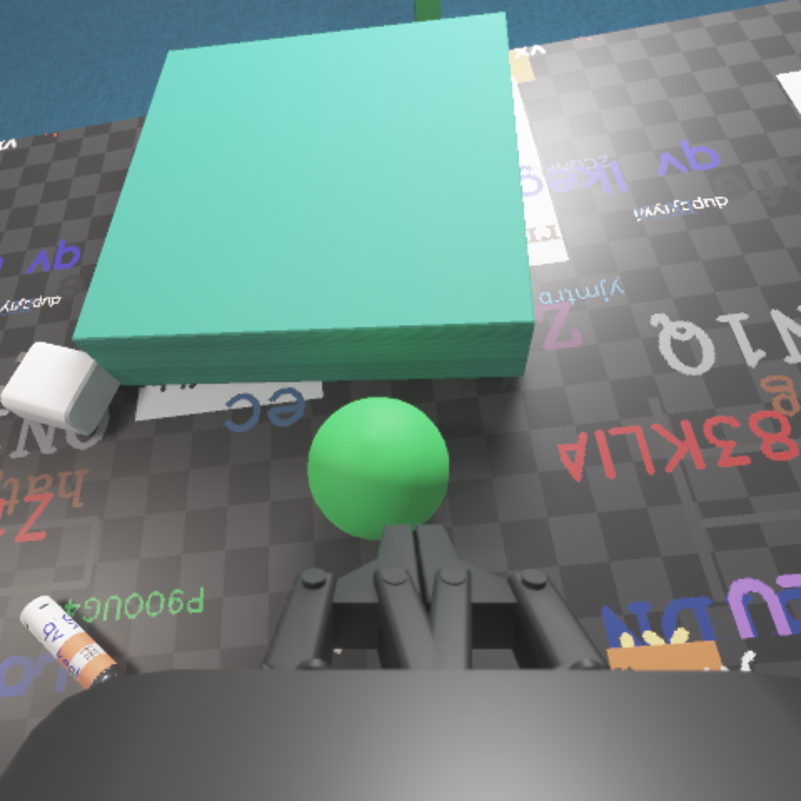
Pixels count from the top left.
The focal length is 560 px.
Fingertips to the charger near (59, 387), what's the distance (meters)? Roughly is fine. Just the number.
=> 0.24
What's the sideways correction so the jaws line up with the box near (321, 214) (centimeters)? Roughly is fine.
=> 4 left
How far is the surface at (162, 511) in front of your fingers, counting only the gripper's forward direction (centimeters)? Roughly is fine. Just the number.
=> 14
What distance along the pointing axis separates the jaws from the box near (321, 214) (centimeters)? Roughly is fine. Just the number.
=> 19
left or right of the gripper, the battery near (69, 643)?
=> left
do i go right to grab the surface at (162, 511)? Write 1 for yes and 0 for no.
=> 0
